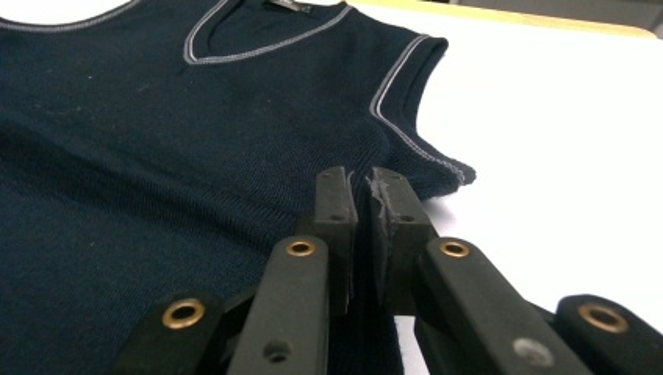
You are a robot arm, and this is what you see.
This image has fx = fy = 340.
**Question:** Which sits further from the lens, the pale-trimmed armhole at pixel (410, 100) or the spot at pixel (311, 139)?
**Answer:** The pale-trimmed armhole at pixel (410, 100).

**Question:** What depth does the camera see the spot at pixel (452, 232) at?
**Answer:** Roughly 17.7 cm.

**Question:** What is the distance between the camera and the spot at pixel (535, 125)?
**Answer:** Roughly 23.5 cm.

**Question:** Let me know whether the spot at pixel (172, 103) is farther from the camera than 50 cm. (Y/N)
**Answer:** N.

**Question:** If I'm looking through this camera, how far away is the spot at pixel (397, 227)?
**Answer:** Roughly 8.0 cm.

